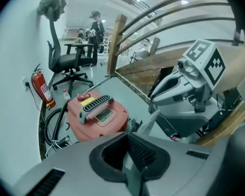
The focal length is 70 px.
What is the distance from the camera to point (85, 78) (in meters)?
1.257

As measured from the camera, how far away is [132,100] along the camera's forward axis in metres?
1.048

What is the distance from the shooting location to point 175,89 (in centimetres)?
12.3

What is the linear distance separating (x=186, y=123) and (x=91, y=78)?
1670 mm

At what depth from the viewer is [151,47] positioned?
5.757 feet

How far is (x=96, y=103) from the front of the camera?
215mm

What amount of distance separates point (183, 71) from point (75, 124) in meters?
0.360

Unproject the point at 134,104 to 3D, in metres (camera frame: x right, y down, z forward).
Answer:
(0.182, 0.099, 0.985)

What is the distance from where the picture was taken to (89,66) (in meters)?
1.826

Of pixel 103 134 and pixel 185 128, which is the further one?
pixel 185 128

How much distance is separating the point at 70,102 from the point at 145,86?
97.6 cm

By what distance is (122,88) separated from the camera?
4.087ft

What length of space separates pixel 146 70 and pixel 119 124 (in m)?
0.928

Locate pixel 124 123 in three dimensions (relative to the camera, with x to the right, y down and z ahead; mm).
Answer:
(8, 93, 228)

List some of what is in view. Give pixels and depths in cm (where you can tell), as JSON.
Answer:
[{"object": "red vacuum cleaner", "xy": [96, 116], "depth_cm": 22.4}, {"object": "pale grey flat strip", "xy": [150, 120]}, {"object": "black hose", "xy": [52, 120]}]

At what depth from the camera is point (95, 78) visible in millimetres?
1334

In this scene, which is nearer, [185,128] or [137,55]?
[185,128]
